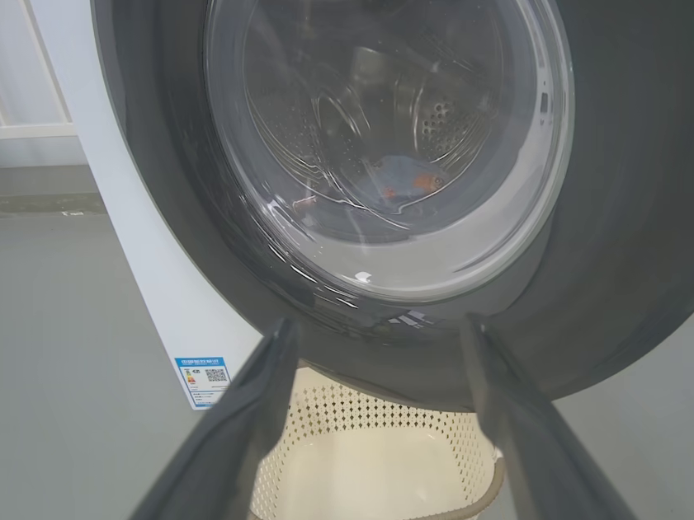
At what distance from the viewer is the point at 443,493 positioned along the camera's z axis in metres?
0.50

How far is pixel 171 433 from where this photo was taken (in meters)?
0.61

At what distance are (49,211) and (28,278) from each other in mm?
310

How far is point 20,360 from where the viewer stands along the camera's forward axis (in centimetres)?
72.1

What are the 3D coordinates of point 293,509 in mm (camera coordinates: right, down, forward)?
(-66, 312, 510)

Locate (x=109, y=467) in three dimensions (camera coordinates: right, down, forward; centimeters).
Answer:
(-32.1, 28.3, 57.4)

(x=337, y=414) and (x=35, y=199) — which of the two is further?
(x=35, y=199)

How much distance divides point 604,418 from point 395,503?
0.34m

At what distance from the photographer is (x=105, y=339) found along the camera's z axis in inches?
29.60

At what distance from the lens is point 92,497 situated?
0.54 meters

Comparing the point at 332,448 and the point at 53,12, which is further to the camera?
the point at 332,448

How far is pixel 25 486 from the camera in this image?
556 millimetres

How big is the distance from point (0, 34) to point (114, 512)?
3.531 feet

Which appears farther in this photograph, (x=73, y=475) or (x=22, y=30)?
(x=22, y=30)

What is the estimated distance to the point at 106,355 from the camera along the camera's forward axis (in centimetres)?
72.4

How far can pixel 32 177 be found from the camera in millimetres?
1169

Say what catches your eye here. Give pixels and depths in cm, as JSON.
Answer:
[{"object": "basket", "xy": [368, 470], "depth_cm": 54.5}]

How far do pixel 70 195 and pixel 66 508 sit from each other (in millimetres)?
823
